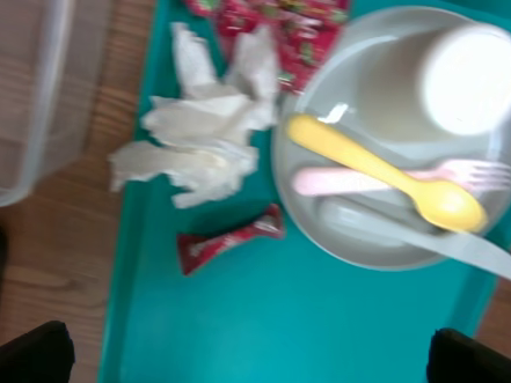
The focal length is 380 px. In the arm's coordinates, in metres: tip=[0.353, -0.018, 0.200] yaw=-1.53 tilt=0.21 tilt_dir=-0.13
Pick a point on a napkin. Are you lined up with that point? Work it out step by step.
Napkin: pixel (202, 123)
Where the gripper would land: (239, 188)
Offset right in the image ~ -0.024 m
Offset up in the image ~ 0.050 m
Image right, in the arm's axes = (cos(yaw), sin(yaw)) = (cos(-1.53), sin(-1.53)) = (0.041, -0.999)
Image up, in the arm's axes = (-sin(yaw), cos(yaw)) = (0.999, 0.041)
Move = offset right * image right + offset up * image up = -0.024 * (0.041, -0.999) + 0.050 * (0.999, 0.041) = (0.049, 0.026) m
New position = tip + move = (0.353, -0.018) + (0.049, 0.026) = (0.402, 0.008) m
Length of the move = sqrt(0.049**2 + 0.026**2) = 0.055 m
Lined up (within 0.02 m)? 0.055 >= 0.02, so no
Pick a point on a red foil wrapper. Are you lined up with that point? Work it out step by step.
Red foil wrapper: pixel (199, 248)
Where the gripper would land: (239, 188)
Offset right in the image ~ -0.030 m
Offset up in the image ~ -0.041 m
Image right, in the arm's axes = (cos(yaw), sin(yaw)) = (cos(-1.53), sin(-1.53)) = (0.041, -0.999)
Image up, in the arm's axes = (-sin(yaw), cos(yaw)) = (0.999, 0.041)
Move = offset right * image right + offset up * image up = -0.030 * (0.041, -0.999) + (-0.041) * (0.999, 0.041) = (-0.042, 0.028) m
New position = tip + move = (0.353, -0.018) + (-0.042, 0.028) = (0.311, 0.010) m
Length of the move = sqrt((-0.042)**2 + 0.028**2) = 0.050 m
Lined up (within 0.02 m)? 0.050 >= 0.02, so no
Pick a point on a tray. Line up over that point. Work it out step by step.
Tray: pixel (285, 334)
Where the gripper would land: (239, 188)
Offset right in the image ~ 0.041 m
Offset up in the image ~ -0.130 m
Image right, in the arm's axes = (cos(yaw), sin(yaw)) = (cos(-1.53), sin(-1.53)) = (0.041, -0.999)
Image up, in the arm's axes = (-sin(yaw), cos(yaw)) = (0.999, 0.041)
Move = offset right * image right + offset up * image up = 0.041 * (0.041, -0.999) + (-0.130) * (0.999, 0.041) = (-0.128, -0.046) m
New position = tip + move = (0.353, -0.018) + (-0.128, -0.046) = (0.225, -0.064) m
Length of the move = sqrt((-0.128)**2 + (-0.046)**2) = 0.136 m
Already lined up (within 0.02 m)? 0.136 >= 0.02, so no
